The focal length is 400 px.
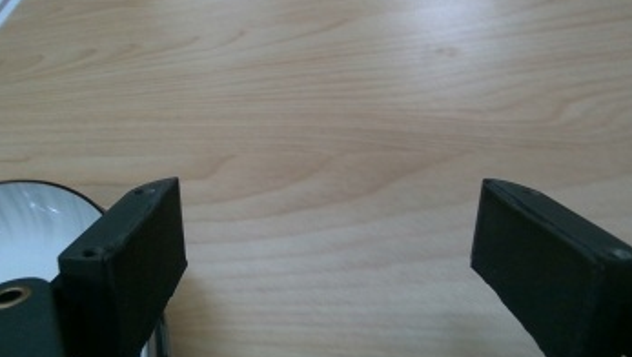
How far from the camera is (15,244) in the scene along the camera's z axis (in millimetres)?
163

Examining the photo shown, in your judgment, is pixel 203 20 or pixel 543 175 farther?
pixel 203 20

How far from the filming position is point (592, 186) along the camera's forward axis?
152 millimetres

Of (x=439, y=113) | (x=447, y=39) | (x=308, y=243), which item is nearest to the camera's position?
(x=308, y=243)

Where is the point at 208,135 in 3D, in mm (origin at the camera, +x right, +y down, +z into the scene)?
(-57, -23, 208)

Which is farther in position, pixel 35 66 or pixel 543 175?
pixel 35 66

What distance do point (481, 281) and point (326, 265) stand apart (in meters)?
0.056

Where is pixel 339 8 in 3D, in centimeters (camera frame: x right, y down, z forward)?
(1.4, -10.4, 24.1)

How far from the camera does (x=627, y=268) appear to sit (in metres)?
0.064

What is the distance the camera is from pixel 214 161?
7.80 inches

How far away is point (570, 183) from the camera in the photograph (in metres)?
0.155

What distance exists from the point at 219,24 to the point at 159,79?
55 mm

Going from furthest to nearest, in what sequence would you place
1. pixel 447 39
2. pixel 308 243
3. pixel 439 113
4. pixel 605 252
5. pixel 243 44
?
pixel 243 44 > pixel 447 39 > pixel 439 113 > pixel 308 243 > pixel 605 252

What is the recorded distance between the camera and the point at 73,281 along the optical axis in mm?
63

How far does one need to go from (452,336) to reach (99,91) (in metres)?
0.245

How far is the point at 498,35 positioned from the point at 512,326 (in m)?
0.141

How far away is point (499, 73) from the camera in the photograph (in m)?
0.189

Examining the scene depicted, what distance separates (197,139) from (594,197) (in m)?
0.178

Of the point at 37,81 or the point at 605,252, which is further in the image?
the point at 37,81

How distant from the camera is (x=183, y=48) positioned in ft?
0.834

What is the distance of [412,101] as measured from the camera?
0.628ft

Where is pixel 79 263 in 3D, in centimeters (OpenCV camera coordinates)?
(-3.9, 1.4, 6.3)

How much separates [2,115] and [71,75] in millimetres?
54
